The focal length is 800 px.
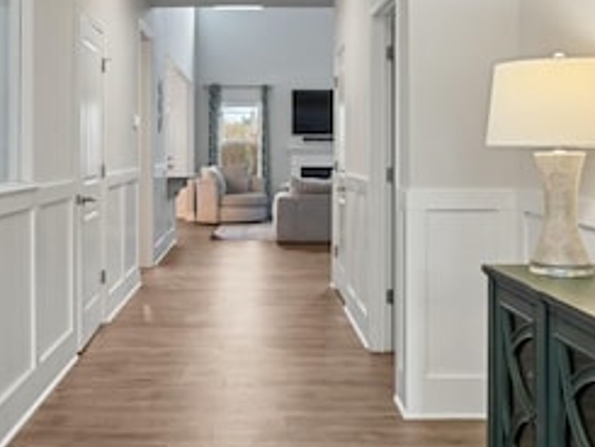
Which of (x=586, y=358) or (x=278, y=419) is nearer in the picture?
(x=586, y=358)

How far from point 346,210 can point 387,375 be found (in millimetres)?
1984

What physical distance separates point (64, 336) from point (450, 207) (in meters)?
2.12

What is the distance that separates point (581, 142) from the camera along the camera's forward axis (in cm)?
223

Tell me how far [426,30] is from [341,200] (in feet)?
9.41

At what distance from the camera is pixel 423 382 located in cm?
359

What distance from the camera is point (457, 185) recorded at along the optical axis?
3564mm

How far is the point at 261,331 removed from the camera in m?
5.19

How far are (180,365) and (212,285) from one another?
2.54 metres

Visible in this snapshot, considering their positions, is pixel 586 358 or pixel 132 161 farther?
pixel 132 161

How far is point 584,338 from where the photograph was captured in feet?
6.05

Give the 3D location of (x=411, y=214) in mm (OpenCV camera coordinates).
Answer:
(491, -44, 3545)

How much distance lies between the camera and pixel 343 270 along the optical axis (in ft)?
20.2

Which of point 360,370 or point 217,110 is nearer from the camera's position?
point 360,370

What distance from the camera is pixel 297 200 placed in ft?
32.3

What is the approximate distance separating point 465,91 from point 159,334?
101 inches

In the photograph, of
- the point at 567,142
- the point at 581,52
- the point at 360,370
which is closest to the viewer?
the point at 567,142

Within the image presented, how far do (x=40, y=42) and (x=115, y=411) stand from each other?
175 cm

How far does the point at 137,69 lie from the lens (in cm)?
693

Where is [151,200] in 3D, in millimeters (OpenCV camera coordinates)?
(-1471, -240, 7941)

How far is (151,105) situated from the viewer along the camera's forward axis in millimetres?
7980

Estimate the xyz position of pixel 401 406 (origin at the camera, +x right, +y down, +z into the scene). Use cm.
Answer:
(46, 81, 369)

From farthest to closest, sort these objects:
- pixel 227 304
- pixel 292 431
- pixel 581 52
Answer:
pixel 227 304 → pixel 292 431 → pixel 581 52
